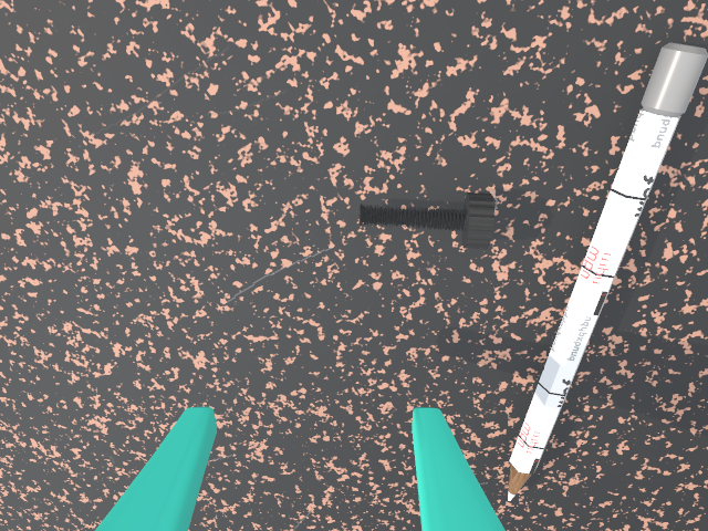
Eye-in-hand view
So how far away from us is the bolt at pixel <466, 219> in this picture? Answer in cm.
It's about 11.6cm away.
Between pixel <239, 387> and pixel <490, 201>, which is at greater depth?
My answer is pixel <239, 387>.
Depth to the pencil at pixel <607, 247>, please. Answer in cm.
The pencil at pixel <607, 247> sits about 11.7cm away.
